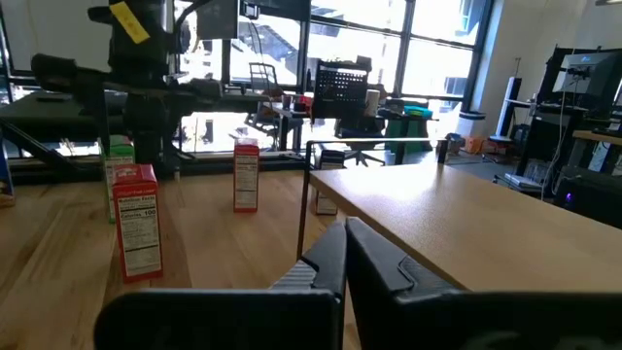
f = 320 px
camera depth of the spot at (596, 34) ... 3.70 meters
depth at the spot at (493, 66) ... 4.56 meters
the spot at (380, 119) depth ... 3.25 meters
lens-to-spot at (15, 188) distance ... 0.57 meters
